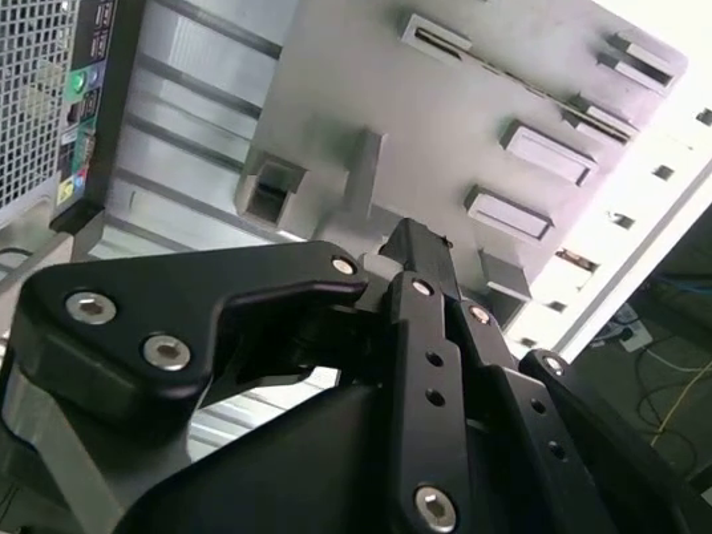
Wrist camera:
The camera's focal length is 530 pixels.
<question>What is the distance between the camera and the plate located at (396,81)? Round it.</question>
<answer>around 31 centimeters</answer>
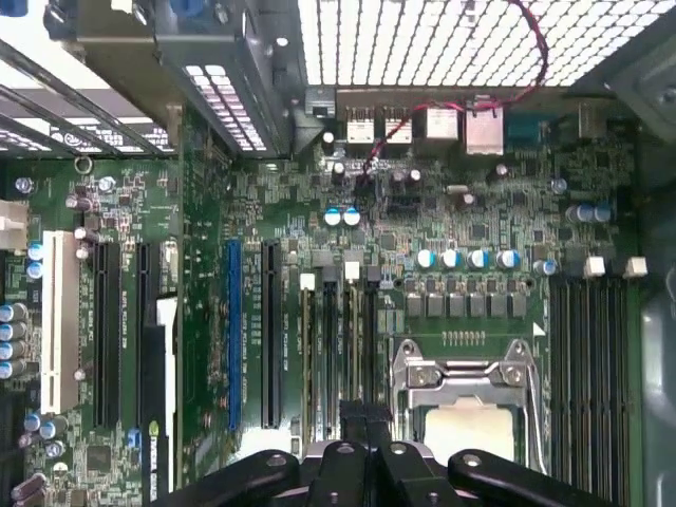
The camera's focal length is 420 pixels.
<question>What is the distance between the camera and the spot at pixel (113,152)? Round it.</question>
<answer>around 20 centimeters</answer>
